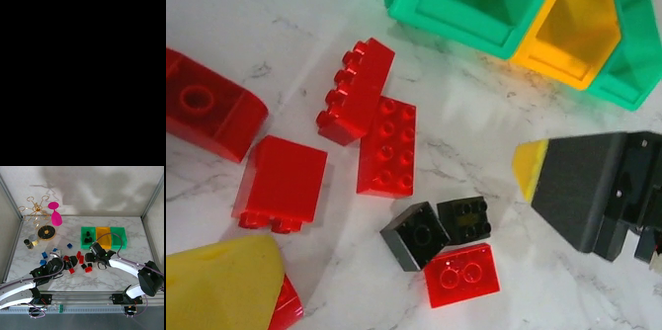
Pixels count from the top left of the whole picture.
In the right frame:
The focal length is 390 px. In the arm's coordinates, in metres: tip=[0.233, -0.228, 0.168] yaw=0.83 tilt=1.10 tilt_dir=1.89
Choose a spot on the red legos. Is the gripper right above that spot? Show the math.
Red legos: pixel (385, 147)
Going straight down, the gripper lands at: (269, 269)
Error right in the picture ~ 0.048 m
Error up in the picture ~ 0.075 m
Picture right, in the arm's axes = (cos(yaw), sin(yaw)) = (cos(0.83), sin(0.83)) = (0.675, 0.738)
Picture up, in the arm's axes = (-sin(yaw), cos(yaw)) = (-0.738, 0.675)
Move = error right * picture right + error up * picture up = 0.048 * (0.675, 0.738) + 0.075 * (-0.738, 0.675) = (-0.023, 0.086) m
New position = tip + move = (0.233, -0.228) + (-0.023, 0.086) = (0.210, -0.142) m
Length of the move = sqrt((-0.023)**2 + 0.086**2) = 0.089 m
Lined up (within 0.02 m)? 0.089 >= 0.02, so no
